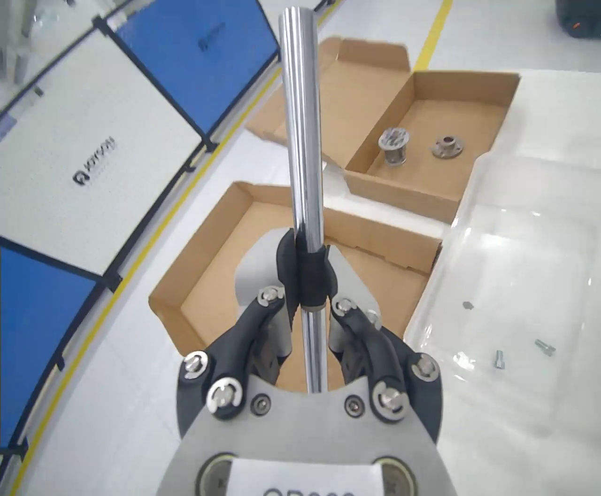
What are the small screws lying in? A clear plastic tray
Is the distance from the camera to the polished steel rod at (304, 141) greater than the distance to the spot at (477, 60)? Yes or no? no
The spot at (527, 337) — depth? around 0.265 meters
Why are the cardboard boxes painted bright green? They aren't green; they're plain brown.
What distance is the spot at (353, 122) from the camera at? around 0.455 meters
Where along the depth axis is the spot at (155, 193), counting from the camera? around 1.600 meters
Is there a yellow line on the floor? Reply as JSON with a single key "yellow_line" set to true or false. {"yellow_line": true}
